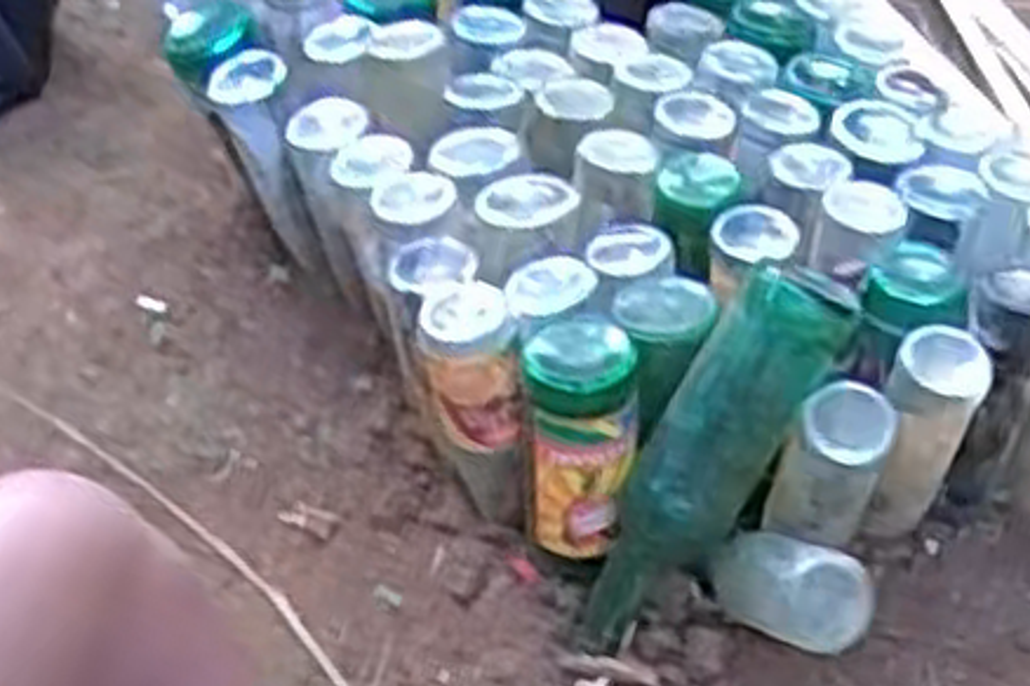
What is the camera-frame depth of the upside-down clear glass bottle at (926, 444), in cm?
107.4
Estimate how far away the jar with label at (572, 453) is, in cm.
103.6
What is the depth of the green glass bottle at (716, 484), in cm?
102.8
